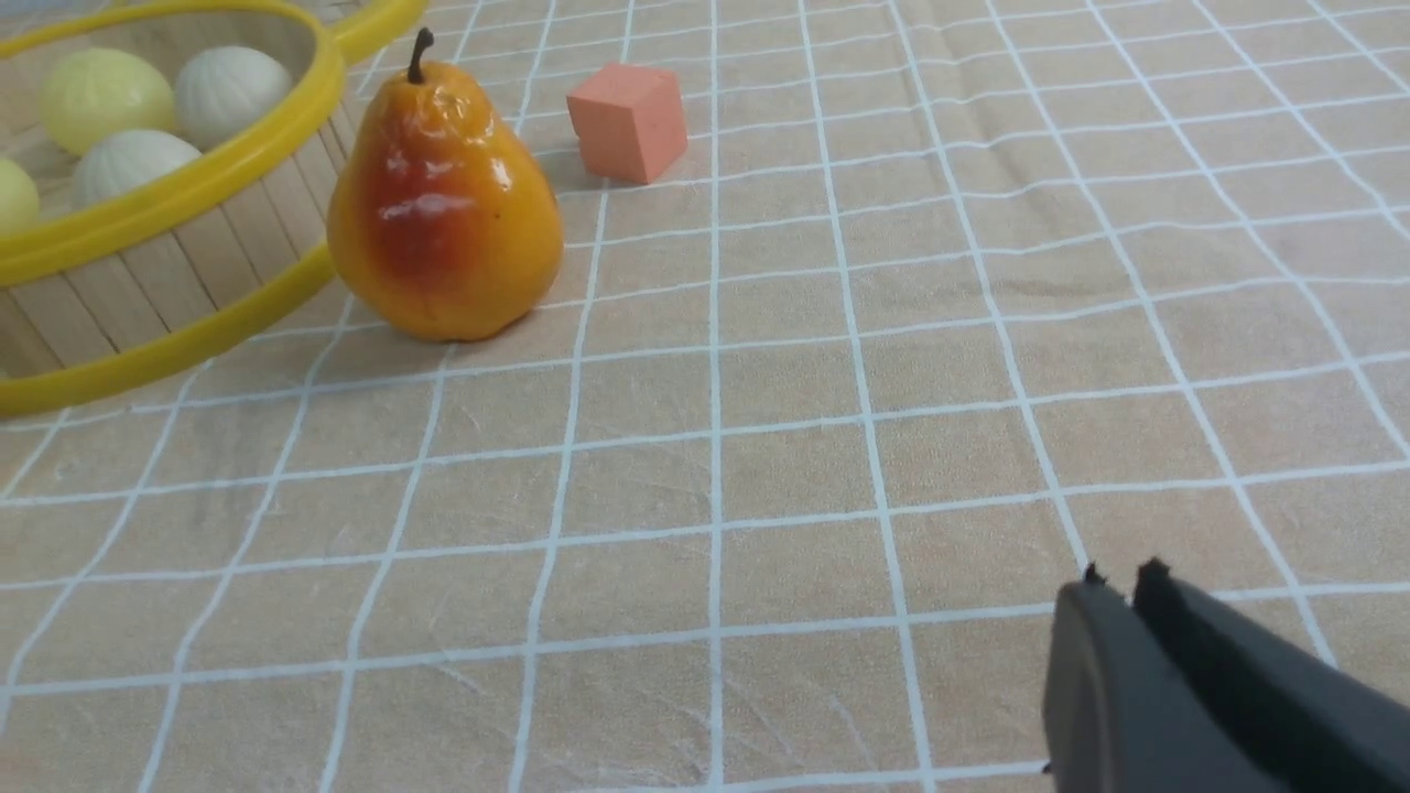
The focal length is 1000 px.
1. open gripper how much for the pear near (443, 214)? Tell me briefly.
Width-wise, the pear near (443, 214) comes in at 8.2 centimetres.
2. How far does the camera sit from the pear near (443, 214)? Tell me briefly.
Looking through the camera, the pear near (443, 214) is about 32.6 centimetres away.
